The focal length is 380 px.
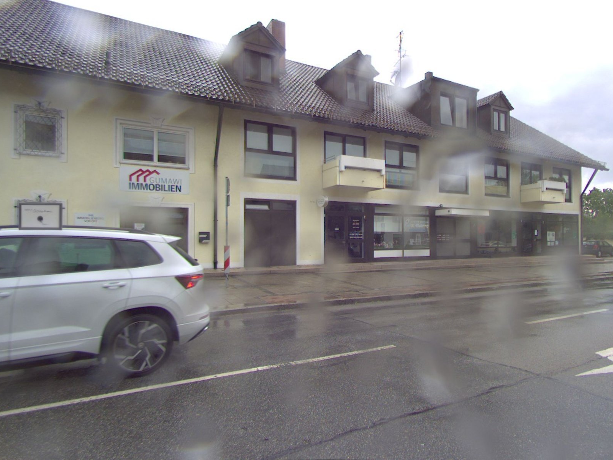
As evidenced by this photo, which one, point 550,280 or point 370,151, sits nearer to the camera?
point 550,280

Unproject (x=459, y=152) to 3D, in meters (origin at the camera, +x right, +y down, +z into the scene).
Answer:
(8.48, -4.13, 20.46)

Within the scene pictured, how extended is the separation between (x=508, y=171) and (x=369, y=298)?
16849 mm

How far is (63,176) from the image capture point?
40.2 feet

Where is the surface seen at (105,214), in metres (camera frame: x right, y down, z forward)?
(-6.53, -0.49, 12.75)

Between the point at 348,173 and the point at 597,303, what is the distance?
31.1ft

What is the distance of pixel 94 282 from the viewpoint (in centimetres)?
406

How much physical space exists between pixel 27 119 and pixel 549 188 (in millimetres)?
24785

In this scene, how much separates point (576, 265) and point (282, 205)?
15225mm

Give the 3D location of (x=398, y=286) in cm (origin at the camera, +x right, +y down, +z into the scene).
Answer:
(272, 158, 1093)

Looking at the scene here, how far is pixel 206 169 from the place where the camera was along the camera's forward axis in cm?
1412

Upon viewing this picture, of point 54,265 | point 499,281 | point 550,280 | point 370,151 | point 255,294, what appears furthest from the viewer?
point 370,151

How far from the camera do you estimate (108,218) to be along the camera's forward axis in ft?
42.0

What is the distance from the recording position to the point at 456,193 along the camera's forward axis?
777 inches

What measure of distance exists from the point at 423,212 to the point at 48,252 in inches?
676

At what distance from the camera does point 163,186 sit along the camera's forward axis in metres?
13.5

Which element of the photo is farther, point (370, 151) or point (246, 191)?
point (370, 151)

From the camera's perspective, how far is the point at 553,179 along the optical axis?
2131cm

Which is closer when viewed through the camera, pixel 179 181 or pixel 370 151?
pixel 179 181

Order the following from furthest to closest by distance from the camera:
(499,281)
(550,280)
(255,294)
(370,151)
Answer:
(370,151), (550,280), (499,281), (255,294)

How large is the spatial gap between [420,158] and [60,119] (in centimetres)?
1481

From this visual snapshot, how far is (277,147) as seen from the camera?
15.6 m

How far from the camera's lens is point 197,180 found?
1402cm
